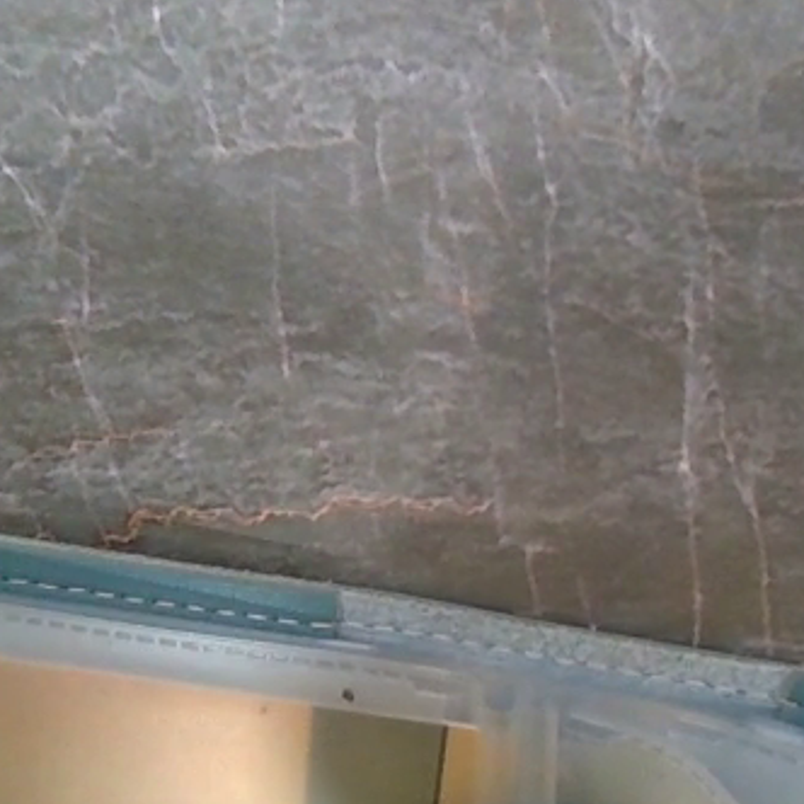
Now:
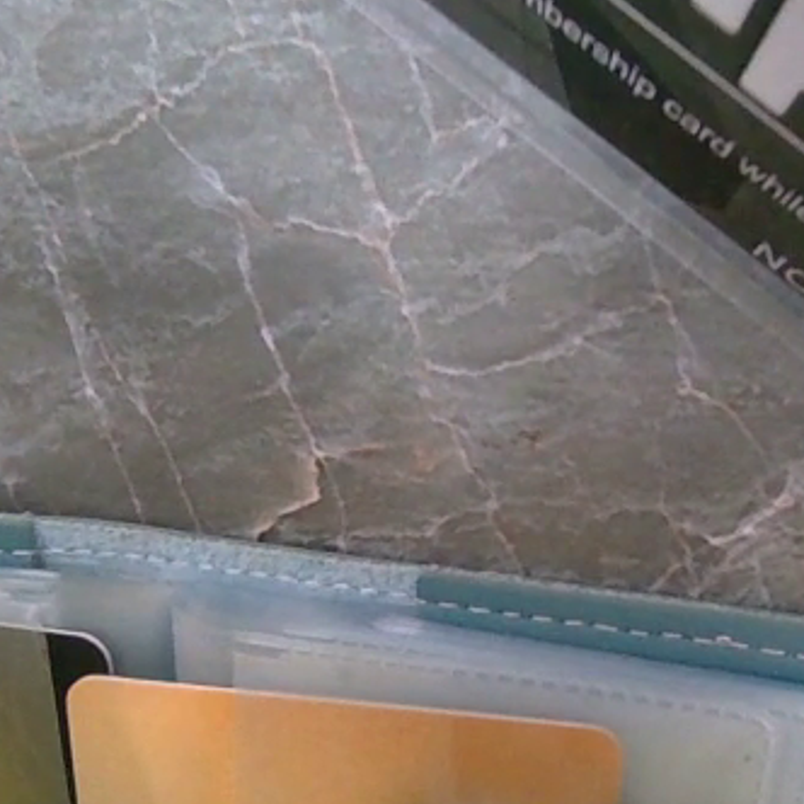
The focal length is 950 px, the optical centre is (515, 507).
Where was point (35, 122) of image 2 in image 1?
[734, 158]
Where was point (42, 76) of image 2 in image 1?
[764, 109]
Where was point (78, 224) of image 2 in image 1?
[747, 281]
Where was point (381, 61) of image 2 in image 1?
out of view
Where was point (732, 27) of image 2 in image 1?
out of view
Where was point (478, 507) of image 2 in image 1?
out of view
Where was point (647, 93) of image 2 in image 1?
out of view
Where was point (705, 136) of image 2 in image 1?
out of view
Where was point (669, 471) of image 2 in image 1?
out of view
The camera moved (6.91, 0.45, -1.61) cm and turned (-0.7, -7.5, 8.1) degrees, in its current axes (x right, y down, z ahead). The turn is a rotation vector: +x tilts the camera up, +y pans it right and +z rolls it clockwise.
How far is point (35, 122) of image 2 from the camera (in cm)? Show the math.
In image 1: (734, 158)
Lens distortion: small
Corrected for the turn = (734, 158) rotated by (0.7, 7.5, -8.1) degrees = (815, 94)
Shift in x = 815 - 35 = 780 px
Pixels from centre = 815 - 515 = 300 px
Depth = (focal length × move right - pixels from centre × move ahead) / shift = (950 × 6.91 - 300 × (-1.61)) / 780 = (6564.5 - (-483)) / 780 = 7047.5 / 780 = 9.0 cm
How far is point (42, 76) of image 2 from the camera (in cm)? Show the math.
In image 1: (764, 109)
Lens distortion: small
Corrected for the turn = (764, 109) rotated by (0.7, 7.5, -8.1) degrees = (840, 37)
Shift in x = 840 - 42 = 798 px
Pixels from centre = 840 - 515 = 325 px
Depth = (focal length × move right - pixels from centre × move ahead) / shift = (950 × 6.91 - 325 × (-1.61)) / 798 = (6564.5 - (-523.25)) / 798 = 7087.75 / 798 = 8.9 cm
